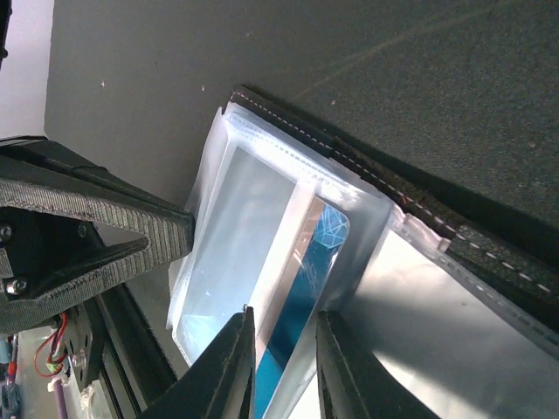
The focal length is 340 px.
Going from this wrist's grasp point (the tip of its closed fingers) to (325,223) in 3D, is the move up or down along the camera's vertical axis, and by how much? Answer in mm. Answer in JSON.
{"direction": "up", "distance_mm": 30}

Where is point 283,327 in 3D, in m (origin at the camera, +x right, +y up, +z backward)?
(0.002, -0.034, -0.099)

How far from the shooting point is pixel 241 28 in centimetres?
13.5

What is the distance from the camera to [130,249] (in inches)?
5.10

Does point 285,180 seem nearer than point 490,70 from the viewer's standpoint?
No

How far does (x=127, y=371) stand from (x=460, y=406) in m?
0.208

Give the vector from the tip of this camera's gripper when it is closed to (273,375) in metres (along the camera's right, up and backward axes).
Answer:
(-0.003, -0.016, -0.006)

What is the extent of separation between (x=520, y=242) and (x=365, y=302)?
38mm

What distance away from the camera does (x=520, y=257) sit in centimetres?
6.7

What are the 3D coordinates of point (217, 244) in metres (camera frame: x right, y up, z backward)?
(-0.021, -0.012, -0.122)

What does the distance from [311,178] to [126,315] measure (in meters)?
0.203

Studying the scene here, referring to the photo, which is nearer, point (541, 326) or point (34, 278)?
point (541, 326)

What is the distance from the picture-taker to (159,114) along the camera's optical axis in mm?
191

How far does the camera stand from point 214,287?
0.124 meters

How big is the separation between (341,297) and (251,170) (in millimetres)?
47

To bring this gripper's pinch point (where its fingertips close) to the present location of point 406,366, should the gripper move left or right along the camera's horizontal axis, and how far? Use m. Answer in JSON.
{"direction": "right", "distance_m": 0.029}

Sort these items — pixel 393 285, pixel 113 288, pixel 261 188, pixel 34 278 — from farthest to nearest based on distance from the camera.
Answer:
pixel 113 288
pixel 34 278
pixel 261 188
pixel 393 285

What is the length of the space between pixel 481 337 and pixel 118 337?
231mm

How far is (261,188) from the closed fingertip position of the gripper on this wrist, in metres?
0.042

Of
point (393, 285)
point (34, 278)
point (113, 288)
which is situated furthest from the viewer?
point (113, 288)

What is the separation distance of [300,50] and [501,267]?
0.086 metres

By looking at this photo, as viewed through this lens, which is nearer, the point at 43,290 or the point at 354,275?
the point at 354,275

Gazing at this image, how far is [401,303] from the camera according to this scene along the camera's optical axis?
8.3cm

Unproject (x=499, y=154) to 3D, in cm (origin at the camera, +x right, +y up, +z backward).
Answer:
(4.6, 1.2, -7.0)

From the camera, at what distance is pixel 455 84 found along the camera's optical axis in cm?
7.6

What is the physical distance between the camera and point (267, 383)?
0.338 feet

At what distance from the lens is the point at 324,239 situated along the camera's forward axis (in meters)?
0.089
